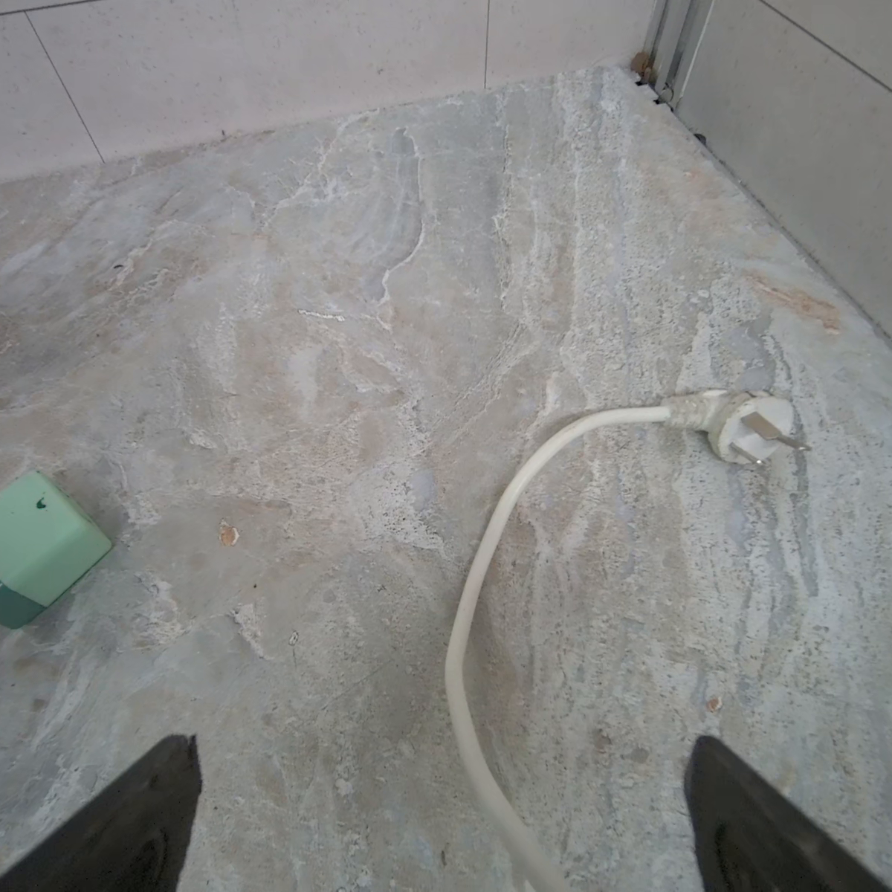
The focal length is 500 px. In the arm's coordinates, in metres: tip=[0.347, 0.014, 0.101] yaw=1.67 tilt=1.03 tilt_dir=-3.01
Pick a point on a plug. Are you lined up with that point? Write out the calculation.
Plug: pixel (744, 419)
Spot straight below the gripper: (437, 791)
Offset right in the picture ~ 0.133 m
Offset up in the picture ~ 0.123 m
Picture right, in the arm's axes = (cos(yaw), sin(yaw)) = (cos(1.67), sin(1.67)) = (-0.099, 0.995)
Picture up, in the arm's axes = (-sin(yaw), cos(yaw)) = (-0.995, -0.099)
Move = offset right * picture right + offset up * picture up = 0.133 * (-0.099, 0.995) + 0.123 * (-0.995, -0.099) = (-0.136, 0.120) m
New position = tip + move = (0.347, 0.014) + (-0.136, 0.120) = (0.211, 0.134) m
Distance to move = sqrt((-0.136)**2 + 0.120**2) = 0.181 m
Lined up (within 0.02 m)? 0.181 >= 0.02, so no
